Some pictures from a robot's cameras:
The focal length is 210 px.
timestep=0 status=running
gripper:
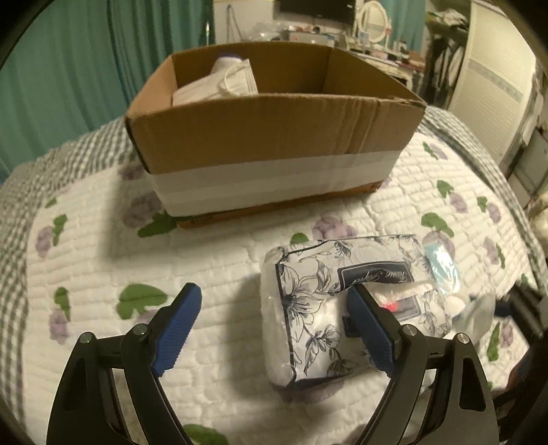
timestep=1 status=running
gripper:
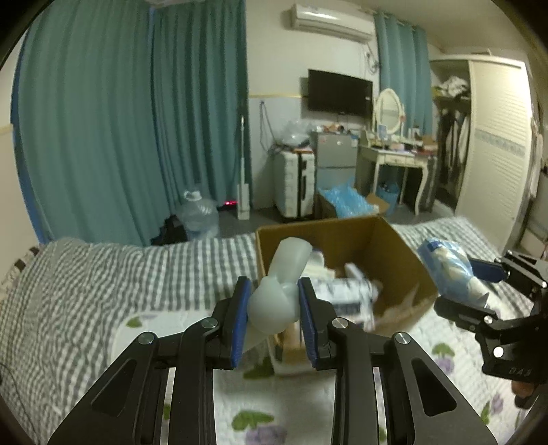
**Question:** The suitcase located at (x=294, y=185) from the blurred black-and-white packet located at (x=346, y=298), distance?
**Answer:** 61.8 inches

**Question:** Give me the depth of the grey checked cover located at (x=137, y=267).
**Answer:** 15.3 inches

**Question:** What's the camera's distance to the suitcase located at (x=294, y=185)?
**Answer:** 68.0 inches

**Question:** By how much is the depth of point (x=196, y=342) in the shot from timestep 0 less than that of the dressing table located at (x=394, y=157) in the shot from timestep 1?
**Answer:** 61.7 inches

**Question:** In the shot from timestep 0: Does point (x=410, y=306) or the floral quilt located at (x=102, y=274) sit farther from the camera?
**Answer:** the floral quilt located at (x=102, y=274)

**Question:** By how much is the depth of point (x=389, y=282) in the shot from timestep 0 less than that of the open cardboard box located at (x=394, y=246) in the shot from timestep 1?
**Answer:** 8.1 inches

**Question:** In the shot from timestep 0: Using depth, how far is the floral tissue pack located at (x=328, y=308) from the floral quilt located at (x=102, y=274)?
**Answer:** 7.5 inches

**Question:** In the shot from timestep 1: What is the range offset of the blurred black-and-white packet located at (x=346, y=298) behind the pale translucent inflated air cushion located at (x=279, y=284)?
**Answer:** 4.4 inches

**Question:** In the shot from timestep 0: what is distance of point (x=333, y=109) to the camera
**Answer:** 4.0 inches

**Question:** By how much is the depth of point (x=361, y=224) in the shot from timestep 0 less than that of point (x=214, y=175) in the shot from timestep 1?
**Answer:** 71.9 inches

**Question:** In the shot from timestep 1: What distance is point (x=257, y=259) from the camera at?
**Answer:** 10.7 inches

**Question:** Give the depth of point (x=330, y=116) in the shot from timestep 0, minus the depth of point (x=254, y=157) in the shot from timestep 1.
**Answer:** -73.5 inches

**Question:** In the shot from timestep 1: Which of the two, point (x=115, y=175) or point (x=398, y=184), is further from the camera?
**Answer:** point (x=398, y=184)

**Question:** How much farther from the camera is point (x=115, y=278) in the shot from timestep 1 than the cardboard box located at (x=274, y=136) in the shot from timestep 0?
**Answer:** 9.8 inches

